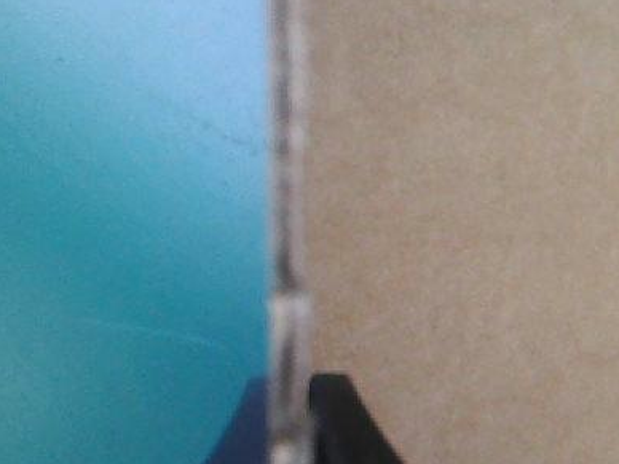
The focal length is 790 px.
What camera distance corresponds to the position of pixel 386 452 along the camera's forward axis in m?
0.093

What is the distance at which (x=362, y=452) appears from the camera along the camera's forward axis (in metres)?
0.092

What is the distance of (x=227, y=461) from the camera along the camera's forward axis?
0.296 feet

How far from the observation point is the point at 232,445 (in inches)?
3.70

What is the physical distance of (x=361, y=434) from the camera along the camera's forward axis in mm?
97

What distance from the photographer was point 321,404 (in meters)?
0.105
